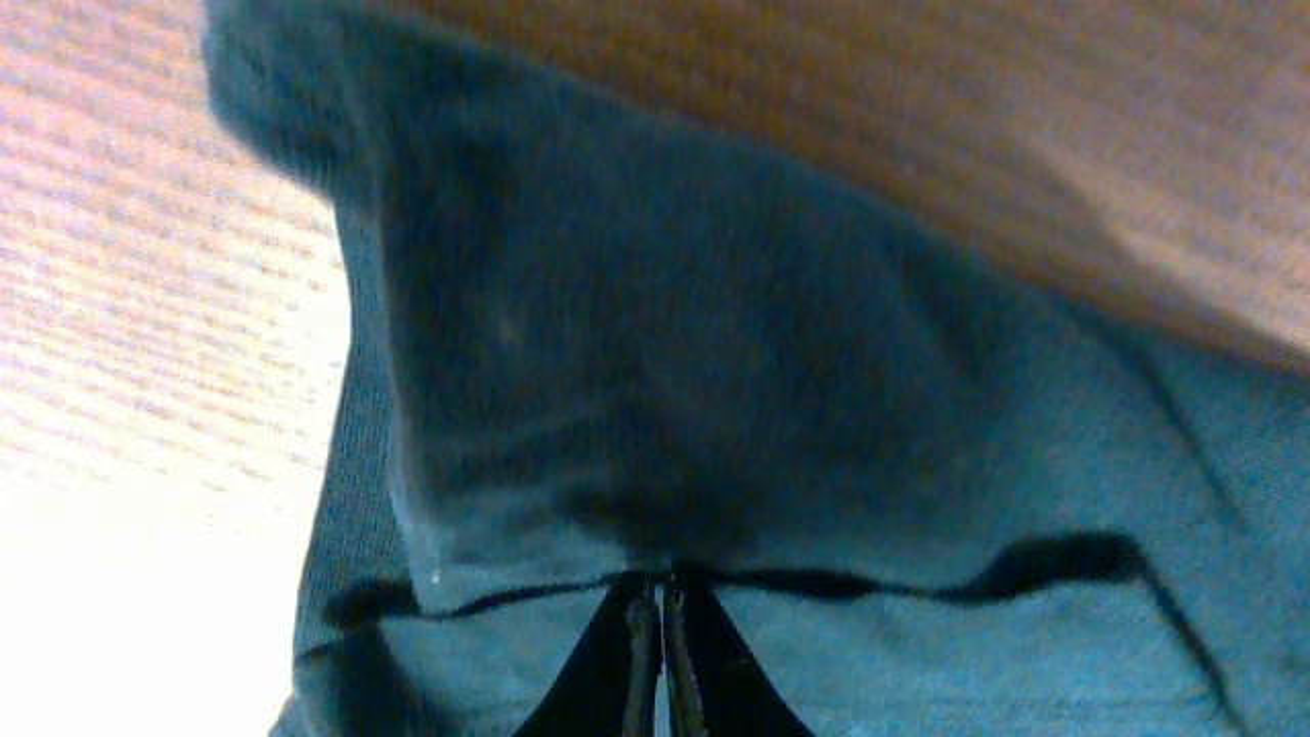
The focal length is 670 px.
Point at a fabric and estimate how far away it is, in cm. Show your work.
Position in the image: (688, 369)
Opposite edges: (348, 367), (1257, 367)
Size in the image = 1257 - 348 = 909 px
Actual size ~ 12.9 cm
Depth = focal length * actual size / size in the image = 670 * 12.9 / 909 = 9.5 cm
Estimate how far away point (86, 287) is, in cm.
9.8
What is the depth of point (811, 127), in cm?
8.0
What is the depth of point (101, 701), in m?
0.146
